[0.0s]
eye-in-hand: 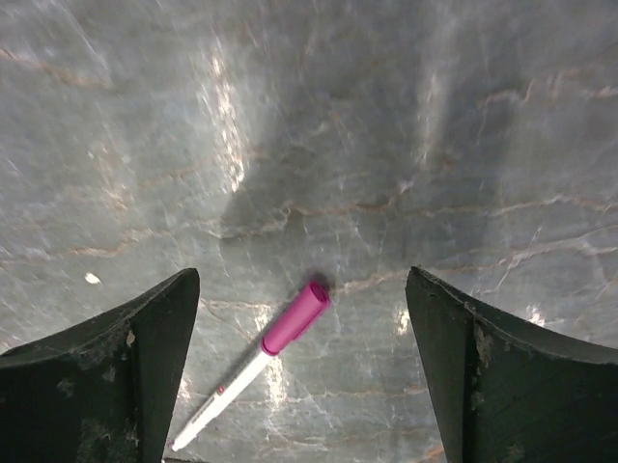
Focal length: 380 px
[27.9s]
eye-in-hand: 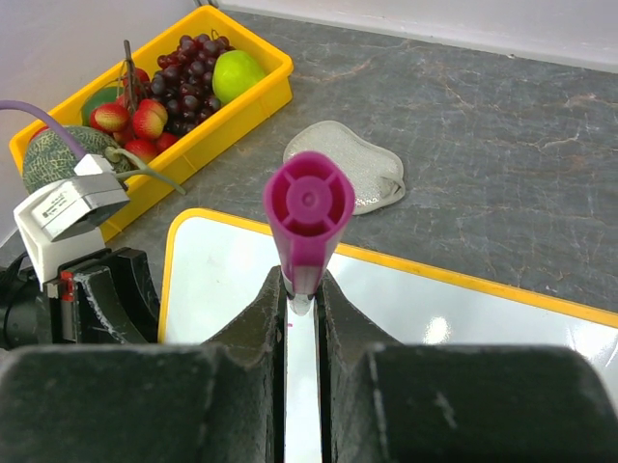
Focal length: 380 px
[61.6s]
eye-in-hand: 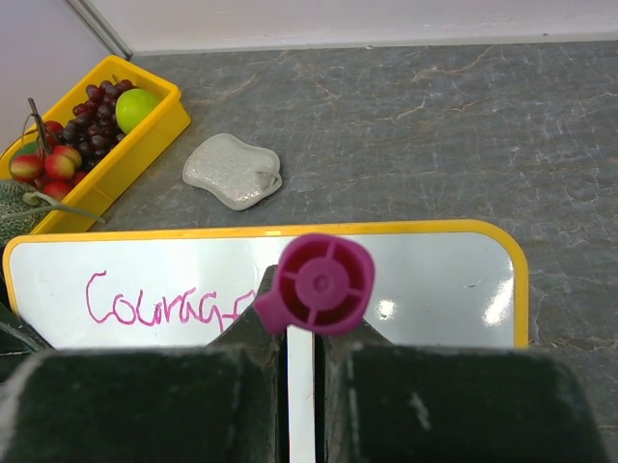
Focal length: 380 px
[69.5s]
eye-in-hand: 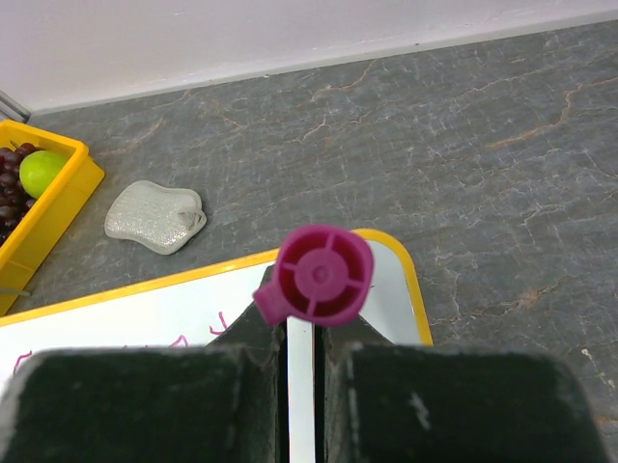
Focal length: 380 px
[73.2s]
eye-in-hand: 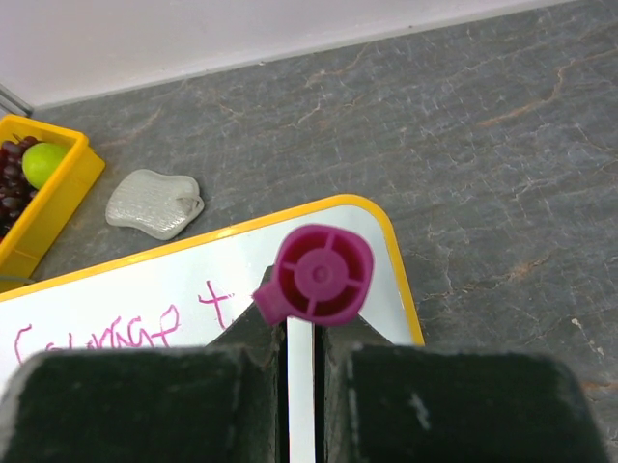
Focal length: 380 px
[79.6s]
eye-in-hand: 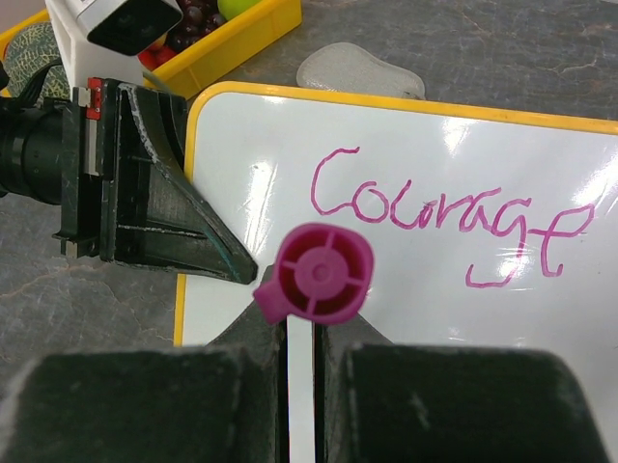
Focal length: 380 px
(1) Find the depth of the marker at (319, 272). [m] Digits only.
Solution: 0.061
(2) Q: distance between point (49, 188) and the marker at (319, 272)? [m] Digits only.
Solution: 0.211
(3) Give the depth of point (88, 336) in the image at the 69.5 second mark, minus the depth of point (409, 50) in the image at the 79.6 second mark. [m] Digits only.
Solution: -0.221
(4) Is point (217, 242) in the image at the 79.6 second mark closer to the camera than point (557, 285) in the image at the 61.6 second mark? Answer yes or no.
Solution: yes
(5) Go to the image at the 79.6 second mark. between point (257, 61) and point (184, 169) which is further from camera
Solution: point (257, 61)
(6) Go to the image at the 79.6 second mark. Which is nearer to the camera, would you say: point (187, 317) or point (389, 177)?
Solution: point (389, 177)
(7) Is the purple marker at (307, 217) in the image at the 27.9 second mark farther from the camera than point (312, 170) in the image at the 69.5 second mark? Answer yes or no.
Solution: no
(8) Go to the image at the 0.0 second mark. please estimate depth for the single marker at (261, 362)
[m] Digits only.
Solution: 0.186
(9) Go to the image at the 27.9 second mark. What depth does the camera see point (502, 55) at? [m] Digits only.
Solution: 0.488
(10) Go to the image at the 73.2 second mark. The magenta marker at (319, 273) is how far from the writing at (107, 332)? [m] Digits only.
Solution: 0.230
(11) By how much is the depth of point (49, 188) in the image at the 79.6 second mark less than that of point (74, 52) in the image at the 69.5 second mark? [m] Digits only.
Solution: 0.415
